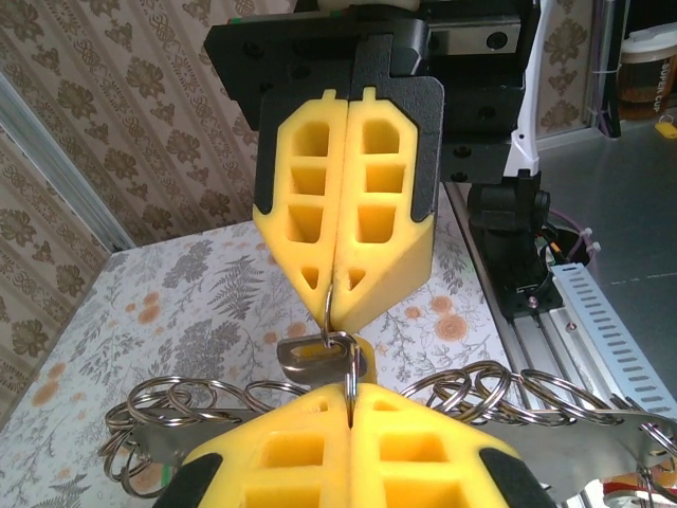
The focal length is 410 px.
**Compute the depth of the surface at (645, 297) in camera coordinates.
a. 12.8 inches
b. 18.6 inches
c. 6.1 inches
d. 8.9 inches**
b.

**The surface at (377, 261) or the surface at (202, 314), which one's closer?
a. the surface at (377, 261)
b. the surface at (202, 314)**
a.

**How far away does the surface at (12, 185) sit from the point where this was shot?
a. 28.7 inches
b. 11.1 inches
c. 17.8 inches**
a.

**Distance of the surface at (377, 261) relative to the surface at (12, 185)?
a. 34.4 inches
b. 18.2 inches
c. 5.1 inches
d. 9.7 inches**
a.

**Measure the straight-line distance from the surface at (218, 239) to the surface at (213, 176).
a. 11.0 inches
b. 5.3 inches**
b.

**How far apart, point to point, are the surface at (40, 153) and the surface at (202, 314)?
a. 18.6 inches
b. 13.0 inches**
a.

